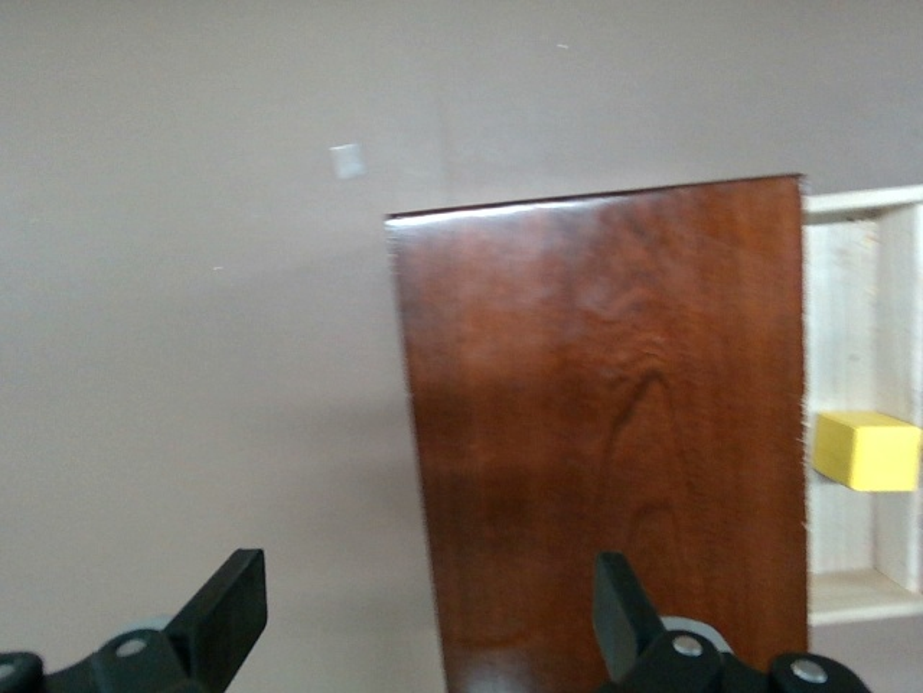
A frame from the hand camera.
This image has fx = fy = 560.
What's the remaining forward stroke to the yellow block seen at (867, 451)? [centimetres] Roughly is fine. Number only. 24
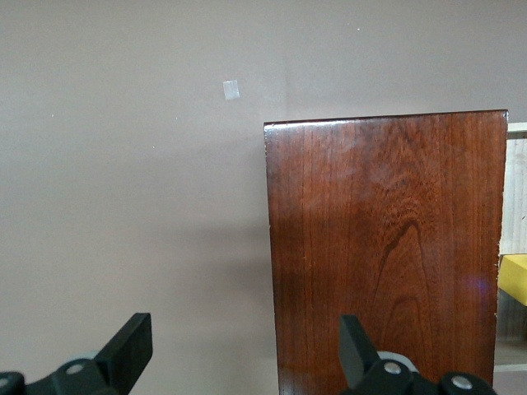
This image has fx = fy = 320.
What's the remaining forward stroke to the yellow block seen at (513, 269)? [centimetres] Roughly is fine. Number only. 25
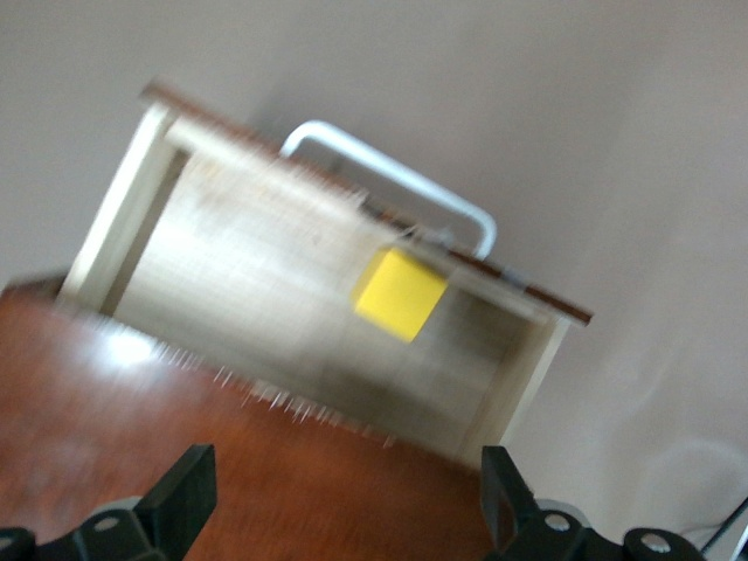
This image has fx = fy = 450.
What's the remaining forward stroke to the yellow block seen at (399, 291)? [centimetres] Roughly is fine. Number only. 15
